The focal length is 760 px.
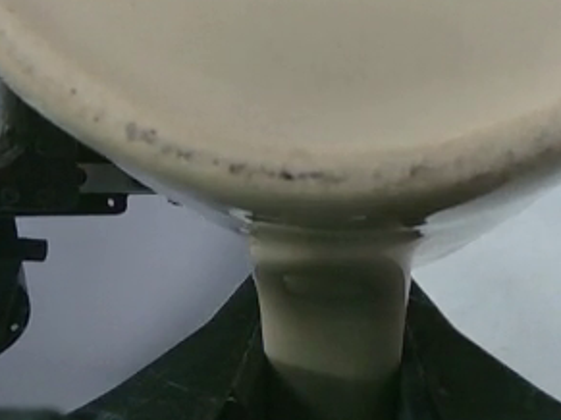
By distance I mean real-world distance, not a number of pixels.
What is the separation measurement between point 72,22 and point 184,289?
784mm

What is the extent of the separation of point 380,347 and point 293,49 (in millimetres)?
47

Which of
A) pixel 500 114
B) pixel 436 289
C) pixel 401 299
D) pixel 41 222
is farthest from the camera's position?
pixel 41 222

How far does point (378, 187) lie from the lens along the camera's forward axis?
0.065 m

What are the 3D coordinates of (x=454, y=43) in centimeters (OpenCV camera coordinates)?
(1.6, -1.5, 6.8)

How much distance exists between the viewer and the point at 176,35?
0.070 metres

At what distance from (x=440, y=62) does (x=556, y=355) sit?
1.743 feet

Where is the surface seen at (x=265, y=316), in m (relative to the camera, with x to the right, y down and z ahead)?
(-0.002, 0.014, 0.100)

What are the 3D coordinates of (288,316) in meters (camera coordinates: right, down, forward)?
(0.001, 0.013, 0.097)

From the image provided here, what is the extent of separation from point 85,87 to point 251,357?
4.6 centimetres

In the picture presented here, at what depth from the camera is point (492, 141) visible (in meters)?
0.065

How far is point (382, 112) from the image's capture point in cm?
6.7

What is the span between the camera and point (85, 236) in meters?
0.759

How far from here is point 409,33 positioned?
6.8 cm

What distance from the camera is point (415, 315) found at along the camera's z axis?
0.111m

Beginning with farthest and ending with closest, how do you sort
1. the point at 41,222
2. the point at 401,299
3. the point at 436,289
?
the point at 41,222, the point at 436,289, the point at 401,299

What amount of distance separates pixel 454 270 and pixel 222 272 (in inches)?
11.82

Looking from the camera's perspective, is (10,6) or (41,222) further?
(41,222)

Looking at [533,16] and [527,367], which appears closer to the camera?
[533,16]

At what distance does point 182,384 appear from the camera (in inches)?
3.45

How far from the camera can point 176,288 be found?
2.751ft

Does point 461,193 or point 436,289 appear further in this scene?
point 436,289
